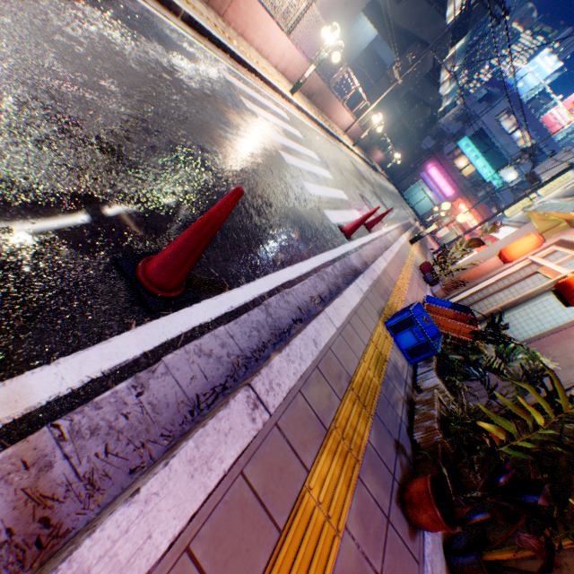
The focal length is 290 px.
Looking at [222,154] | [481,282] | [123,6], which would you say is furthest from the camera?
[481,282]

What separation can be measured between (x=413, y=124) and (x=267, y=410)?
4182 cm

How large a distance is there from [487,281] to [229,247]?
25.9 ft

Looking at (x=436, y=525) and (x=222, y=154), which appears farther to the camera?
(x=222, y=154)

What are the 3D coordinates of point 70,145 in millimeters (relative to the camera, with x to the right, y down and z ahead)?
(-1471, -959, 1949)

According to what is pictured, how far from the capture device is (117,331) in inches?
58.8

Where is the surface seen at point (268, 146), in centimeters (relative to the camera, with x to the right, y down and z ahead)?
(-35, -267, 546)

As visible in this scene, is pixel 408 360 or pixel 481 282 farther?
pixel 481 282

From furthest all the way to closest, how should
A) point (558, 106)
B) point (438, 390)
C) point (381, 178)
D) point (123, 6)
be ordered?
1. point (558, 106)
2. point (381, 178)
3. point (123, 6)
4. point (438, 390)

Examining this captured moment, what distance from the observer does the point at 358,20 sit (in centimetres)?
2808

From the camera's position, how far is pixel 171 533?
1.02 m

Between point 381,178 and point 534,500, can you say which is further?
point 381,178

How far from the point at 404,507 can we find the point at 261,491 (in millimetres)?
1298

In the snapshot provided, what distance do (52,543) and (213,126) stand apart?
172 inches

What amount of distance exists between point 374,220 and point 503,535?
23.0 feet

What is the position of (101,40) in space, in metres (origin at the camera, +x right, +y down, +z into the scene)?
(-1.97, -2.62, 3.05)

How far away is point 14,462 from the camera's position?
98 cm

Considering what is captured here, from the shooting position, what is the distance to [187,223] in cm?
240

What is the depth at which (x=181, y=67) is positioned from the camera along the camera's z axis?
4383 mm

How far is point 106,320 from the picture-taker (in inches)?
58.3

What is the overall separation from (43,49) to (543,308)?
10466mm

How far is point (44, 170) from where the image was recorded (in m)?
1.70

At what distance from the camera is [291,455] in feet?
5.22
